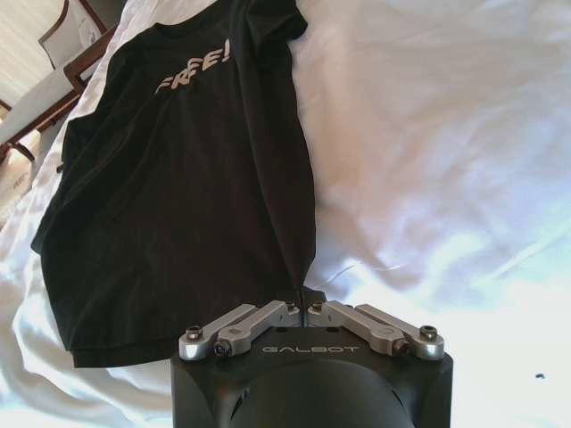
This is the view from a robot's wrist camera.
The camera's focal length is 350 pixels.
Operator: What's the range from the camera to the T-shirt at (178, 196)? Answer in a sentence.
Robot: Its depth is about 14.8 in.
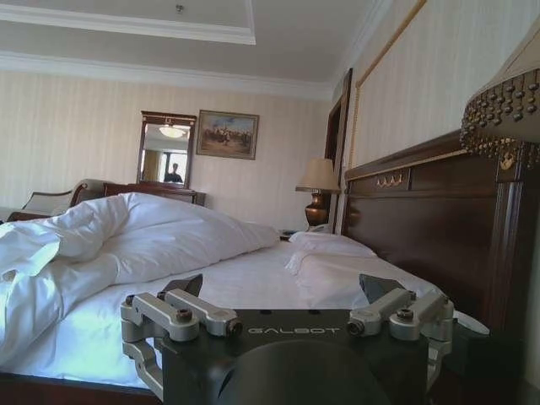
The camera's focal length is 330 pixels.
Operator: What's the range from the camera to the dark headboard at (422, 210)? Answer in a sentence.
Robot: Its depth is about 52.5 in.
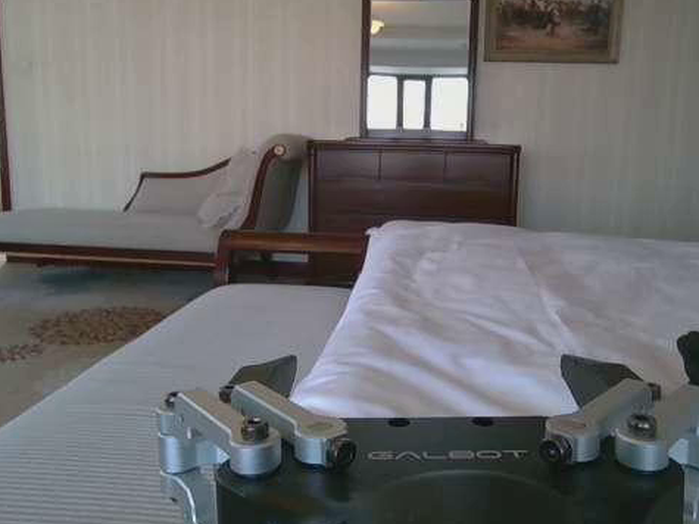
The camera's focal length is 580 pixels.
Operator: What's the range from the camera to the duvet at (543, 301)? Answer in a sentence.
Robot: Its depth is about 33.9 in.
